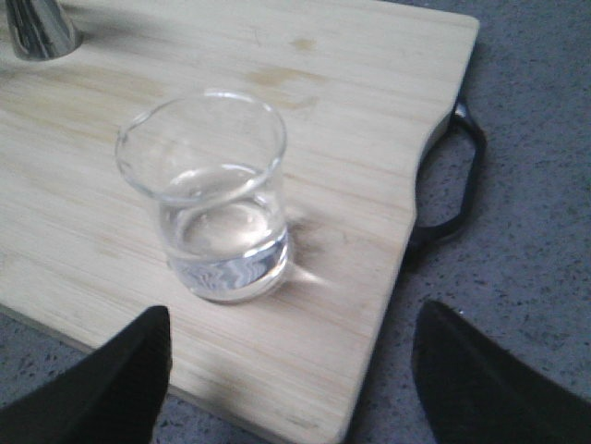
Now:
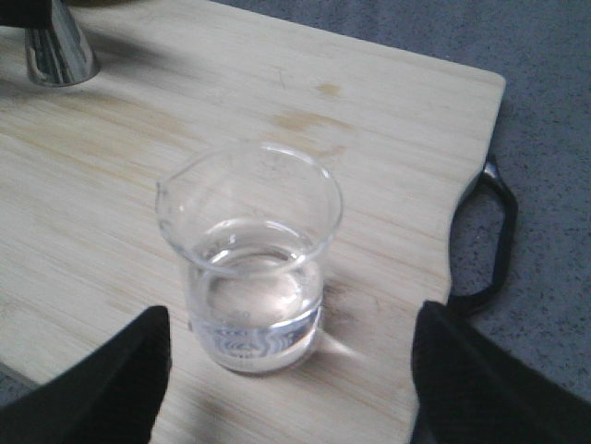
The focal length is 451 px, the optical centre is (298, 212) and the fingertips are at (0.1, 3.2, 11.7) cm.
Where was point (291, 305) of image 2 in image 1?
[254, 235]
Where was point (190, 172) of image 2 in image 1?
[150, 122]
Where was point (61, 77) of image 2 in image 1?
[45, 51]
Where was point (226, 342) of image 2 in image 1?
[200, 273]
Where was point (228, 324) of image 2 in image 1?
[199, 256]
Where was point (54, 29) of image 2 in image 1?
[33, 5]
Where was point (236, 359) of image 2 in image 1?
[211, 289]
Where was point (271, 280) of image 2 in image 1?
[234, 213]
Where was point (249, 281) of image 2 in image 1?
[213, 215]
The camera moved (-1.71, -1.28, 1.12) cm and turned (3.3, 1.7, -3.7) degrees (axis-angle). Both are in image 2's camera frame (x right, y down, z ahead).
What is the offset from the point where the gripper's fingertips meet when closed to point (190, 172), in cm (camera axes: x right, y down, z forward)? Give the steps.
Same point in image 1: (150, 122)
Lens distortion: small
Without the rotation = (150, 122) rotated by (-3.3, -1.7, 3.7) degrees = (142, 138)
Shift in x = 142 - 190 = -48 px
Pixels from centre = 142 - 298 = -156 px
Depth = (focal length · move right - pixels from centre · move ahead) / shift = (451 · (-1.71) - (-156) · 1.12) / (-48) = (-771.21 - (-174.72)) / (-48) = -596.49 / (-48) = 12.4 cm
Right of the camera = (x - centre x) · depth / focal length = (190 - 298) · 12.4 / 451 = -3.0 cm
Down from the camera = (y - centre y) · depth / focal length = (172 - 212) · 12.4 / 451 = -1.1 cm
Offset = (right, down, depth) - fingertips = (-3.0, -1.1, 12.4) - (0.1, 3.2, 11.7) = (-3.1, -4.3, 0.7) cm
Would closing now pinch that exact spot? no
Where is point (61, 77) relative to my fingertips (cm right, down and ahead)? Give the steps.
Same point in image 1: (45, 51)
Lens distortion: small
Without the rotation = (45, 51) rotated by (-3.3, -1.7, 3.7) degrees = (42, 61)
Shift in x = 42 - 61 = -19 px
Pixels from centre = 42 - 298 = -256 px
Depth = (focal length · move right - pixels from centre · move ahead) / shift = (451 · (-1.71) - (-256) · 1.12) / (-19) = (-771.21 - (-286.72)) / (-19) = -484.49 / (-19) = 25.5 cm
Right of the camera ≈ -13.3 cm
Down from the camera ≈ -7.5 cm
Offset = (right, down, depth) - fingertips = (-13.3, -7.5, 25.5) - (0.1, 3.2, 11.7) = (-13.4, -10.7, 13.8) cm
Would closing now pinch that exact spot? no
